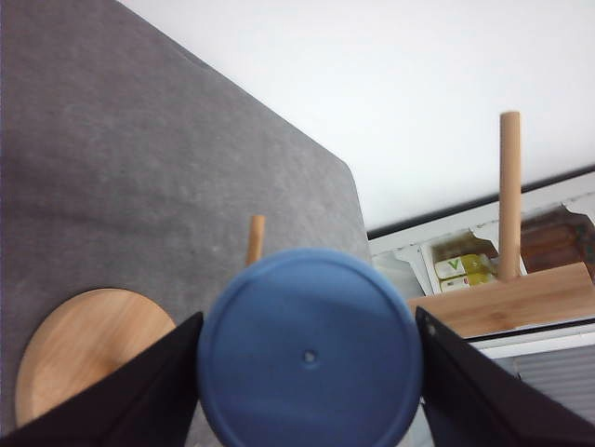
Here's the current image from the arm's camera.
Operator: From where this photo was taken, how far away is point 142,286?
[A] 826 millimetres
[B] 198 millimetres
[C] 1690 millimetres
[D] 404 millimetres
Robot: D
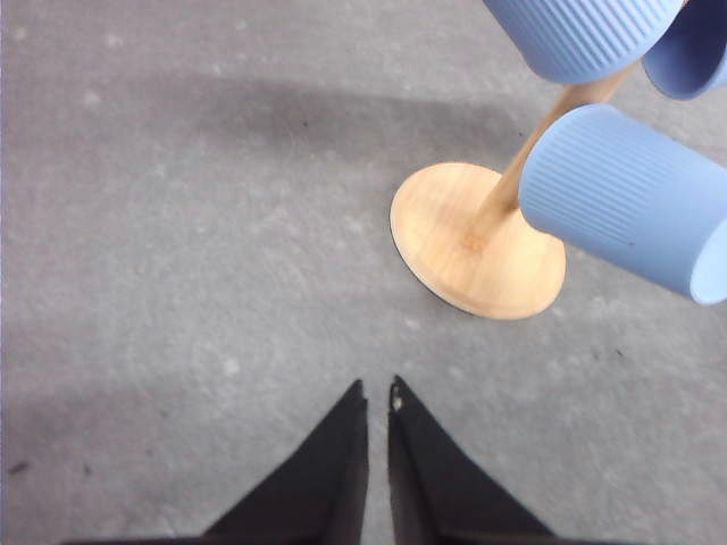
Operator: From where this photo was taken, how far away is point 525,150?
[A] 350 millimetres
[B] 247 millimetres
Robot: A
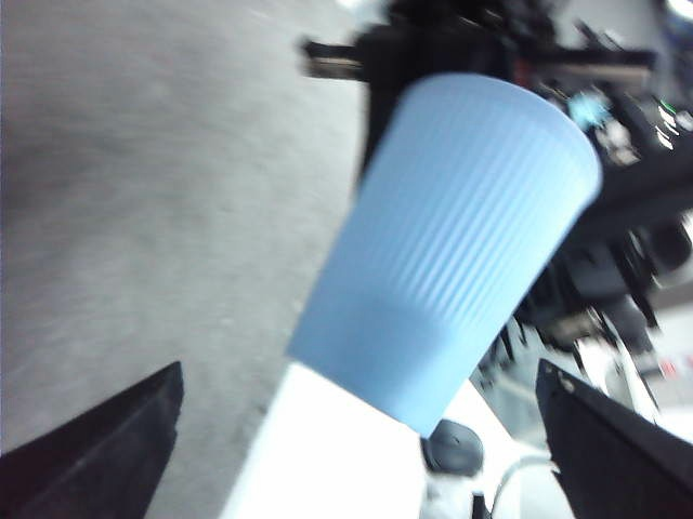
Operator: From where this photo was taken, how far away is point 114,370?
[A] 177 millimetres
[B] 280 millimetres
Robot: B
